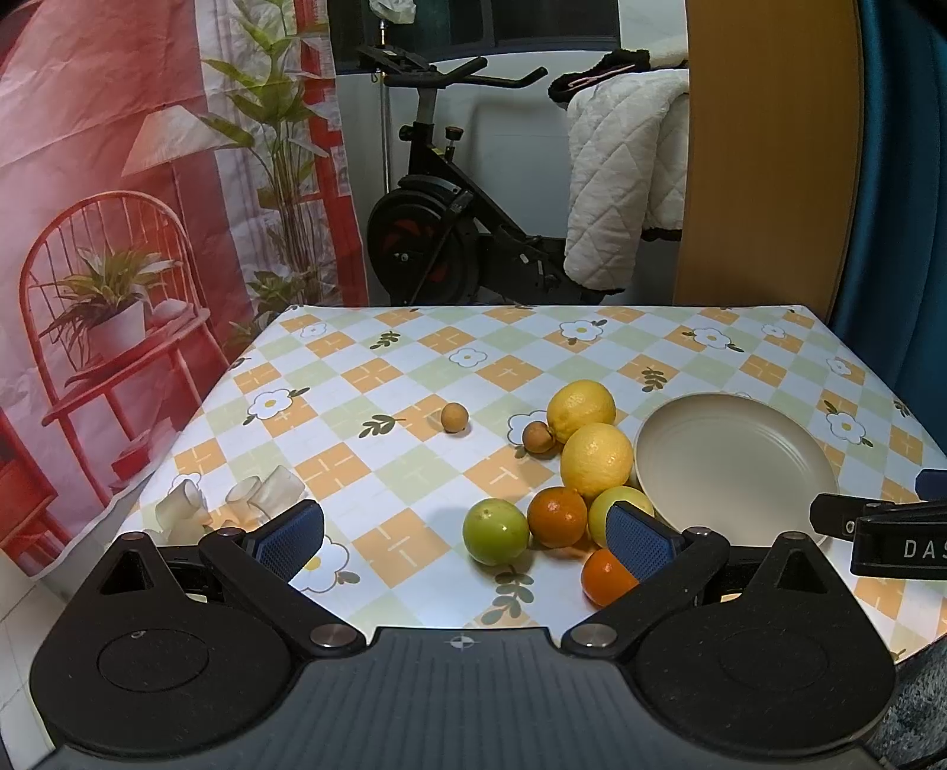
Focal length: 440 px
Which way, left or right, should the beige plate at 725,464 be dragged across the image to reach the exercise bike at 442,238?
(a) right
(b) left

b

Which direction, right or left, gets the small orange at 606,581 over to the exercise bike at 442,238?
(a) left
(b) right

a

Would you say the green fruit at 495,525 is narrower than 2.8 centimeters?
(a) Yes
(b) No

b

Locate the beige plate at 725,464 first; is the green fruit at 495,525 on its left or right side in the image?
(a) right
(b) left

b

